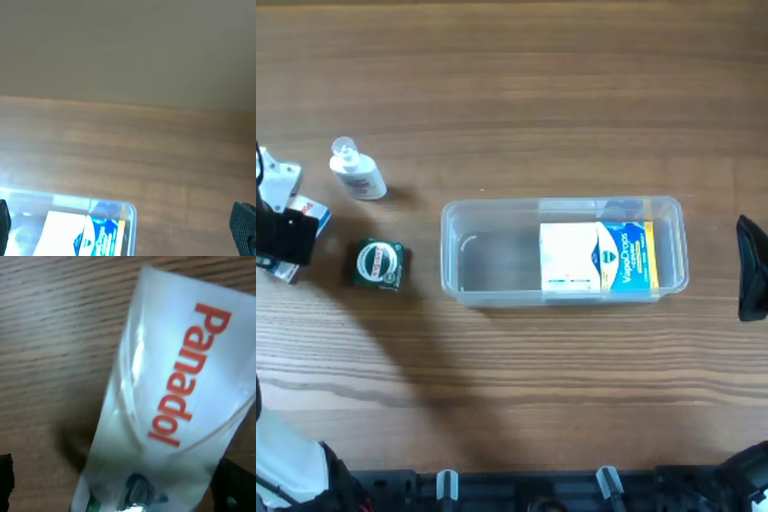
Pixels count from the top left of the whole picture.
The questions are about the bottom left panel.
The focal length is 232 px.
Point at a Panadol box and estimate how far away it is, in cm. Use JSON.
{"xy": [183, 399], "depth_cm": 7.9}
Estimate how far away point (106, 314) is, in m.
0.10
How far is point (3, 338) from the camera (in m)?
0.12
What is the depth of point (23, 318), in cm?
11.1
